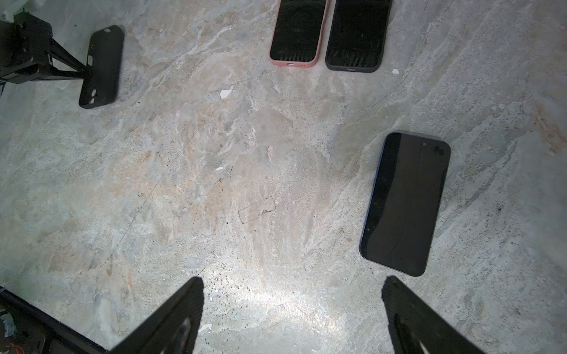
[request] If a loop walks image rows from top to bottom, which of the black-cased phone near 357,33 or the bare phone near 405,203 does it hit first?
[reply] the black-cased phone
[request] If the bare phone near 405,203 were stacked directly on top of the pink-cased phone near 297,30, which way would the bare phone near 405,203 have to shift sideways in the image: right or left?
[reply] left
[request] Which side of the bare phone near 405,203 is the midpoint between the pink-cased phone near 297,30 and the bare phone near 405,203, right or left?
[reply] left
